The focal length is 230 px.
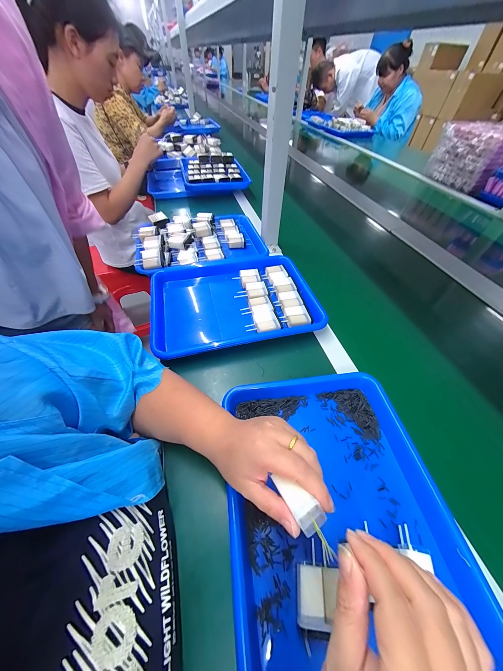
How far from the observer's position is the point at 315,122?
1819 mm

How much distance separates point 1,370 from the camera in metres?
0.172

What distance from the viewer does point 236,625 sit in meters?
0.223

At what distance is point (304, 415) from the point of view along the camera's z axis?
35.5cm

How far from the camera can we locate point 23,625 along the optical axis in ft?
0.477

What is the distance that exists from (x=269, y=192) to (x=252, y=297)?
0.296 meters

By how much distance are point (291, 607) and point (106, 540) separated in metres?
0.195

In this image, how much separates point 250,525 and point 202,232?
0.644 m

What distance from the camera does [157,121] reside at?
1.460 meters

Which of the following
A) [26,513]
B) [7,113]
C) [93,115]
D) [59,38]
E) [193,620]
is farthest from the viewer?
[93,115]

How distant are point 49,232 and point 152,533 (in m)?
0.433

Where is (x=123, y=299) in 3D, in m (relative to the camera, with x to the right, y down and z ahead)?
(-0.798, -0.226, 1.451)

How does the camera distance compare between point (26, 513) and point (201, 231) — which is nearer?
point (26, 513)

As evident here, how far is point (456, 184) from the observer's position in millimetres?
1022

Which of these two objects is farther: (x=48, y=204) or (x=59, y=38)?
(x=59, y=38)

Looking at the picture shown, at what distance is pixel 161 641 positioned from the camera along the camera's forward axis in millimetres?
183

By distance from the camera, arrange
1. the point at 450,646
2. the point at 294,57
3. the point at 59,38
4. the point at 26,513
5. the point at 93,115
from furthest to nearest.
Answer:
the point at 93,115
the point at 59,38
the point at 294,57
the point at 26,513
the point at 450,646

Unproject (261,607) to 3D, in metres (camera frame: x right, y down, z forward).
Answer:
(0.010, 0.272, 0.232)

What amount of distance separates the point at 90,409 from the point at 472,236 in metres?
1.489

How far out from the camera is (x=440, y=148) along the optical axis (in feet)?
3.444

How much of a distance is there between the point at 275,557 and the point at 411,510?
0.567 feet

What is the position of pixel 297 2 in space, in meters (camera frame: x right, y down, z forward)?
(0.070, -0.507, 0.354)
